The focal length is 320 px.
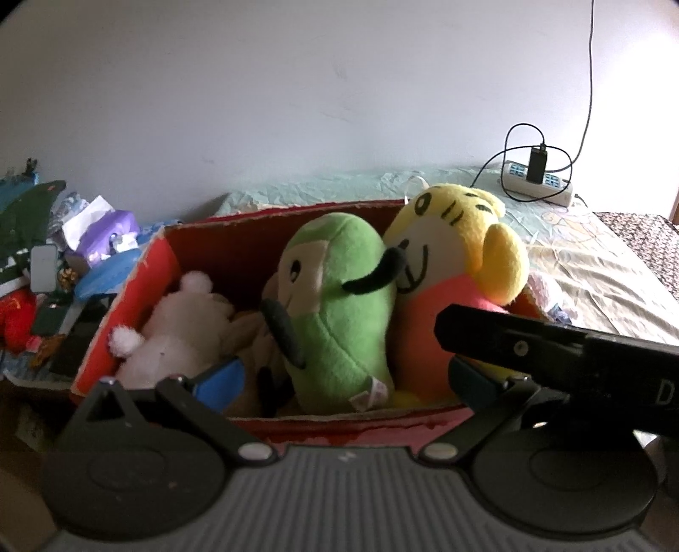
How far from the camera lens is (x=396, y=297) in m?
0.199

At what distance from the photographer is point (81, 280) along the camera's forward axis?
397mm

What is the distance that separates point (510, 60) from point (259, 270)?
2.171 feet

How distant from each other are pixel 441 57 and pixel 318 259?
1.884 ft

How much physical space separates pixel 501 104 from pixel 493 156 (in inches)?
5.24

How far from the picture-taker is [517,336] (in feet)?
0.280

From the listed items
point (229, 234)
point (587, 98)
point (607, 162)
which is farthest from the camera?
point (607, 162)

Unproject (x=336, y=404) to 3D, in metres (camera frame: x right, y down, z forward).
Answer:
(-0.006, 0.057, 0.141)

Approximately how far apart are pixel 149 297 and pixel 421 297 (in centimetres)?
21.3

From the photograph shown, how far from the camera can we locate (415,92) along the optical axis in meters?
0.540

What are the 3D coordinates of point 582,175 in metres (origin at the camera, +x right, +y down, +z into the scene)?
(0.655, -0.302, 0.675)

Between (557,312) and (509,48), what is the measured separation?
22.88 inches

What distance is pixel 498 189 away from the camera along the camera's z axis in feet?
1.858

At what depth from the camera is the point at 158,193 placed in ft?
1.984

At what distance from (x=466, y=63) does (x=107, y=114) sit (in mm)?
766

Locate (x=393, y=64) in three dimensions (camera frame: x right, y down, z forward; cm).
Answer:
(8.3, -41.8, 50.0)

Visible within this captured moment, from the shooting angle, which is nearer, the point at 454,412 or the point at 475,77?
the point at 454,412

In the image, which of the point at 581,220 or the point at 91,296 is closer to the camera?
the point at 91,296

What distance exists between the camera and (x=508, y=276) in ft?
0.532

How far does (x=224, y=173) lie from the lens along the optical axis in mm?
605

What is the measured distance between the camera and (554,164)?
65.8 cm

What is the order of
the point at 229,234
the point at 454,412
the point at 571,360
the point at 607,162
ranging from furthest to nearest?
the point at 607,162
the point at 229,234
the point at 454,412
the point at 571,360

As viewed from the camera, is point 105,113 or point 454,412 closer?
point 454,412
